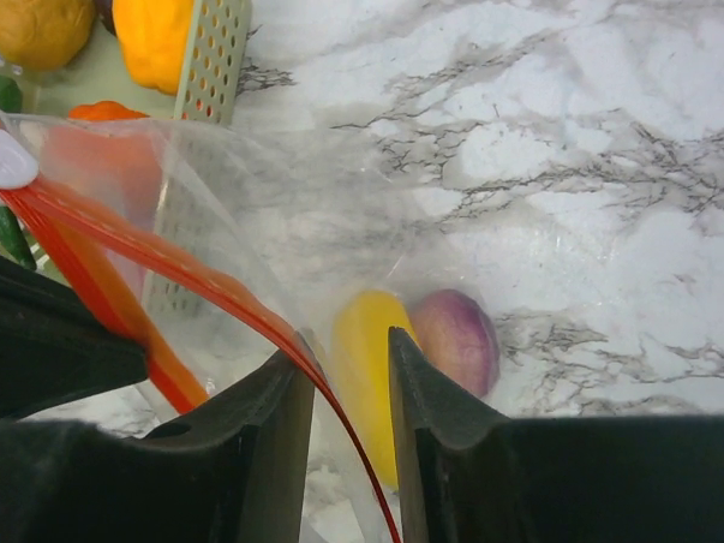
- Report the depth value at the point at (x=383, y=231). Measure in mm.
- 365 mm
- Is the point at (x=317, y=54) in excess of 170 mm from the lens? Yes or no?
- yes
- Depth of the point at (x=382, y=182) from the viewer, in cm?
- 37 cm
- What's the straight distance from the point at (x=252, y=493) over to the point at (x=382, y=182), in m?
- 0.32 m
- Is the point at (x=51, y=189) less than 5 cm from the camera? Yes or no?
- no
